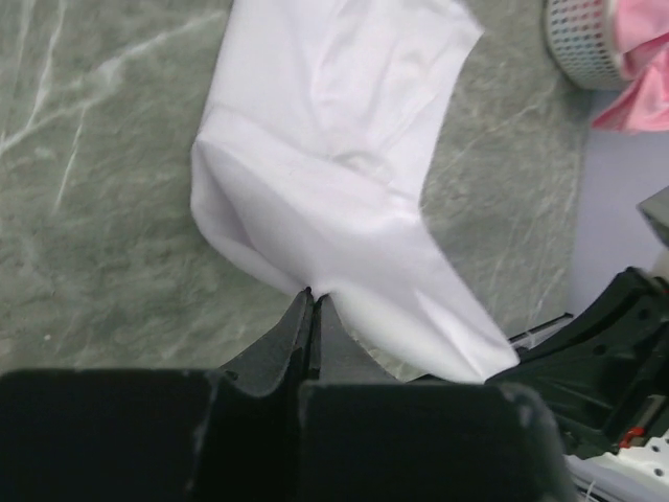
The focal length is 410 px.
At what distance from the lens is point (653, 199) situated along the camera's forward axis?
9.64 inches

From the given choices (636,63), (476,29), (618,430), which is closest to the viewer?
(618,430)

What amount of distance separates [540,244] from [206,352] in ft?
1.719

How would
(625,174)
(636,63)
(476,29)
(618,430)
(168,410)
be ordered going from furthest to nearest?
1. (625,174)
2. (636,63)
3. (476,29)
4. (618,430)
5. (168,410)

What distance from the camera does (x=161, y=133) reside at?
0.800 feet

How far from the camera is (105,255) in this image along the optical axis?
234 millimetres

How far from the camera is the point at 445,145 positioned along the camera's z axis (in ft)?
1.393

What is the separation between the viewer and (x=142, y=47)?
0.230 m

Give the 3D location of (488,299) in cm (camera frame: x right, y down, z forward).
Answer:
(20.3, 6.0, 53.2)

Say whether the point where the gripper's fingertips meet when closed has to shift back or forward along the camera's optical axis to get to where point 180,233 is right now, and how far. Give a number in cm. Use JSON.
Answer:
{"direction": "forward", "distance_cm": 11.1}

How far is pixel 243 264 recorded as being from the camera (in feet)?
0.840

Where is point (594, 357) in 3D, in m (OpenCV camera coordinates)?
(0.166, 0.066, 0.257)

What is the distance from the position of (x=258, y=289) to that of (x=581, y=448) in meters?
0.266

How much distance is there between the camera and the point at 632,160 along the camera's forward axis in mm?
646

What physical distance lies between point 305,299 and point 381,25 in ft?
0.966

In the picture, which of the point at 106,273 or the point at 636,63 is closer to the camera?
the point at 106,273

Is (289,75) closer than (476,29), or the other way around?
(289,75)

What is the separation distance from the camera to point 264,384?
70mm

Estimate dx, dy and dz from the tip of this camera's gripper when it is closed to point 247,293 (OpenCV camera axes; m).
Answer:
(-0.057, 0.011, 0.150)

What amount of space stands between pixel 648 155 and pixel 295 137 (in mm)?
623

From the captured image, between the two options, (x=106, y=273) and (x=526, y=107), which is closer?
(x=106, y=273)

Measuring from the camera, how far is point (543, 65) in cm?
53.5

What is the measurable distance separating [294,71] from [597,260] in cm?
64.7

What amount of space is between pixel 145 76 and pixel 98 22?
0.107ft

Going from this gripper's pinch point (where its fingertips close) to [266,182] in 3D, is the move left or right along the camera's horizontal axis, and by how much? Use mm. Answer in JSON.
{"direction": "left", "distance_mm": 36}

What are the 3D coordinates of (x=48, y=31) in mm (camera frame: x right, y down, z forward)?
(-142, -111, 202)

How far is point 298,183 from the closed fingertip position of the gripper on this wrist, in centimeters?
14.4
